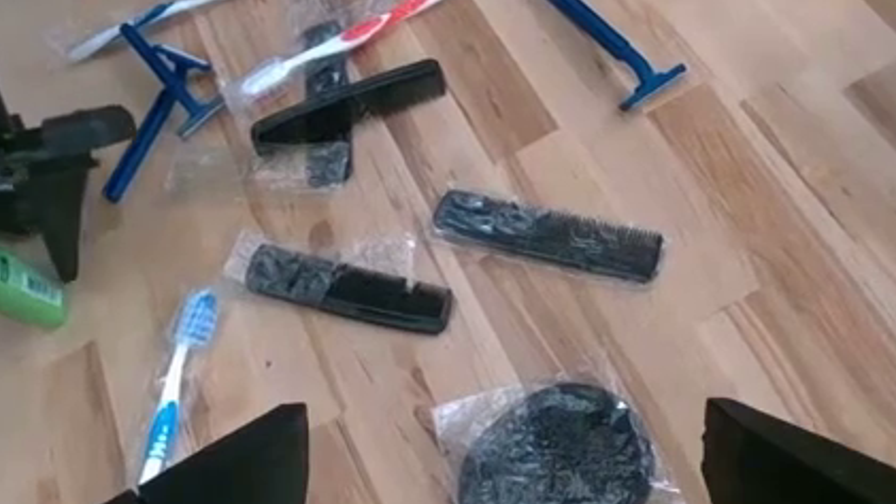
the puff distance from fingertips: 227 mm
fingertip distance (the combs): 273 mm
